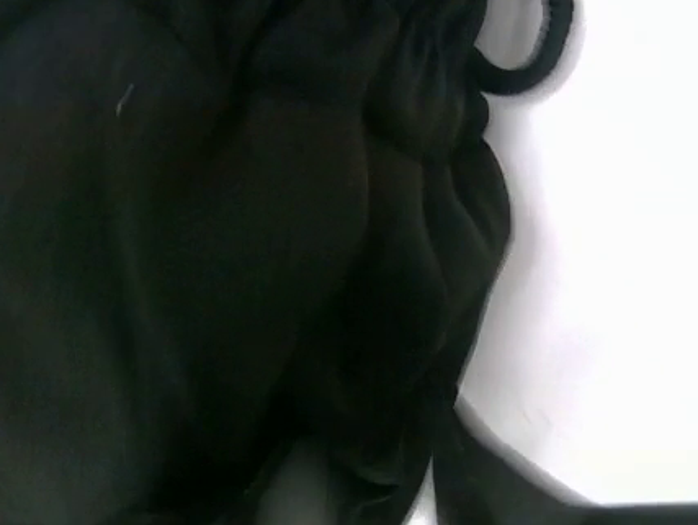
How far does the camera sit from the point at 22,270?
11.2 cm.

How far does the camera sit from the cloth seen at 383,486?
13.5 cm.

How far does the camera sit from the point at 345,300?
12.8 cm.

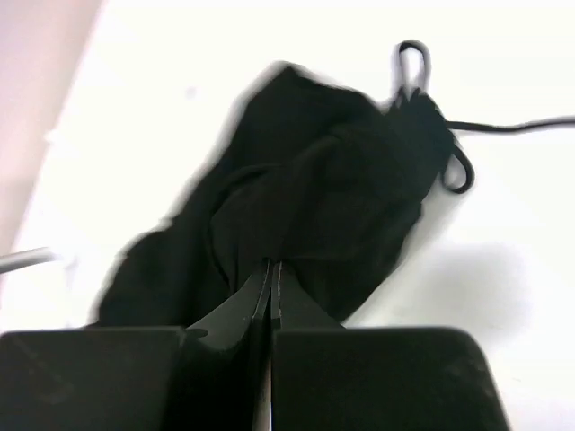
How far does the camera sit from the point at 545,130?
23.0 cm.

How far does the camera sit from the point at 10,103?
46.0 cm.

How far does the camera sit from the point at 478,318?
26.8 cm.

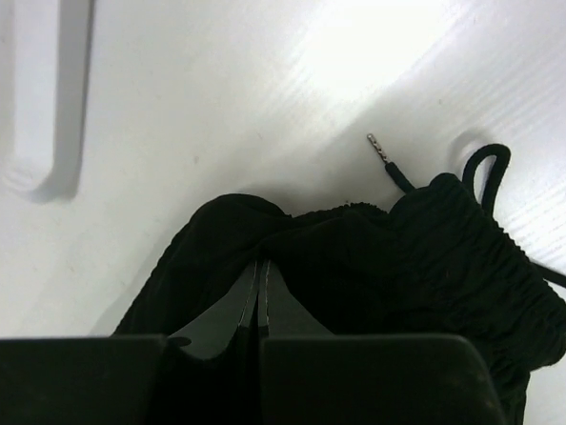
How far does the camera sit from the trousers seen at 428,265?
15.4 cm.

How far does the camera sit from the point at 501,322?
14.8 cm.

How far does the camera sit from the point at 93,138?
22.5 cm.

